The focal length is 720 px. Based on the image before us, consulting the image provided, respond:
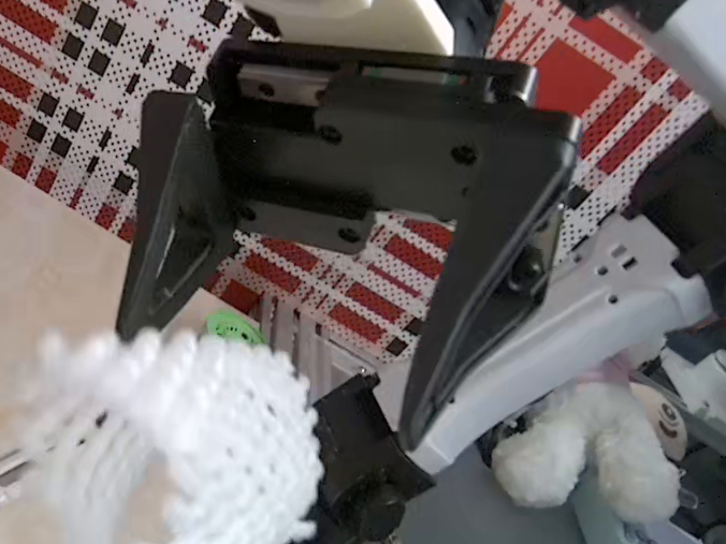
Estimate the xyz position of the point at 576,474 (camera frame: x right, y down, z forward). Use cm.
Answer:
(20.9, 20.3, 87.6)

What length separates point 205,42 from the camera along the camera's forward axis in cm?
70.1

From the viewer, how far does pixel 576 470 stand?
876 millimetres

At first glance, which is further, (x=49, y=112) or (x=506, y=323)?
(x=49, y=112)

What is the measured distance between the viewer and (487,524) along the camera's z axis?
2.643 feet

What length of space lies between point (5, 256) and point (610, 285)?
468 millimetres

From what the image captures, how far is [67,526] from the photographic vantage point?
0.269ft

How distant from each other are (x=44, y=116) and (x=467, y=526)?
1.919ft

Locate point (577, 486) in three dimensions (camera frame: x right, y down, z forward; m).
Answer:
(0.223, 0.228, 0.930)

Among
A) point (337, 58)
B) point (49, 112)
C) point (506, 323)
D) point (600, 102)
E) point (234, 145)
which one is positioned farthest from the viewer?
point (600, 102)

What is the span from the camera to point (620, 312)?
19.29 inches

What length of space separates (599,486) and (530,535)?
0.314 feet

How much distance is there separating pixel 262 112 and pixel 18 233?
0.475 metres

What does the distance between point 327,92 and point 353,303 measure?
635 millimetres

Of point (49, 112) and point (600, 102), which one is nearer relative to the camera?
point (49, 112)

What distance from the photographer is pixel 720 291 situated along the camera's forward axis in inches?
19.08

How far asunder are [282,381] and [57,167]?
71.6cm

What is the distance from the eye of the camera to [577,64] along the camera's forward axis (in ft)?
2.475

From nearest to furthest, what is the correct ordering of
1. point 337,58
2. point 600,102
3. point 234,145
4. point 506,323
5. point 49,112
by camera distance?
point 506,323, point 337,58, point 234,145, point 49,112, point 600,102

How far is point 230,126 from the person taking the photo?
0.254 metres

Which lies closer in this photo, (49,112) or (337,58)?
(337,58)

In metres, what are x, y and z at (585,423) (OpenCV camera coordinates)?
(0.226, 0.157, 0.909)

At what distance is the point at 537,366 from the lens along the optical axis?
1.680ft
